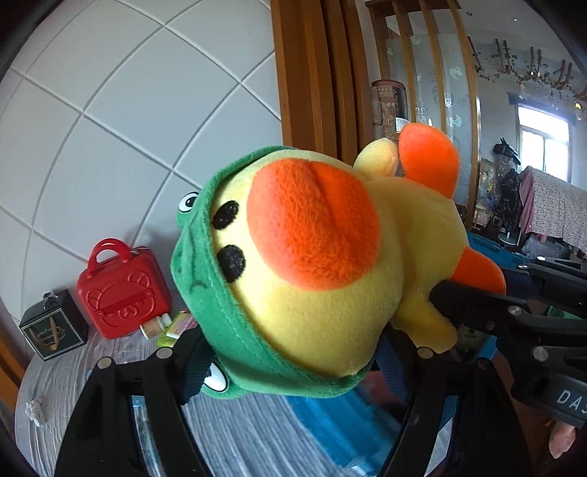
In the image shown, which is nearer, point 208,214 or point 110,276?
point 208,214

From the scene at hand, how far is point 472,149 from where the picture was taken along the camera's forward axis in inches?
35.18

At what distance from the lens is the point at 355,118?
2.792 ft

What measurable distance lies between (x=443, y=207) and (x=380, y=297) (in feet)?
0.219

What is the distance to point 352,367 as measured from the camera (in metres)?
0.081

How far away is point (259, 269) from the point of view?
0.073 m

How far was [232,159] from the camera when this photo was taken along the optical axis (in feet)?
2.488

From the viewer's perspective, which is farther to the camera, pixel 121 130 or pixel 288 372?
pixel 121 130

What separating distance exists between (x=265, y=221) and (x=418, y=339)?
10.0cm

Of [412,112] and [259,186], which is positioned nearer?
[259,186]

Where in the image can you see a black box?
[53,326]

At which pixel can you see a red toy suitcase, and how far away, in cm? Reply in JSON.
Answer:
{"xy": [122, 293], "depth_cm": 49.4}

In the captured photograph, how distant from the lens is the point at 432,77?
872mm

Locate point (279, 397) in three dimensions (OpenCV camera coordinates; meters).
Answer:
(-0.026, 0.309, 0.391)

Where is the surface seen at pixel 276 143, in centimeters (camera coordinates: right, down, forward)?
(-6.6, -42.2, 83.8)

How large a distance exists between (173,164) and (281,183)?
2.409 ft

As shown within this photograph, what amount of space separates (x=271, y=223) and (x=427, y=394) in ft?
0.241

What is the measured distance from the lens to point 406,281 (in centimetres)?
10.0

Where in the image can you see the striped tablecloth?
[239,440]

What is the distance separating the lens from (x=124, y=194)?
56.0 centimetres
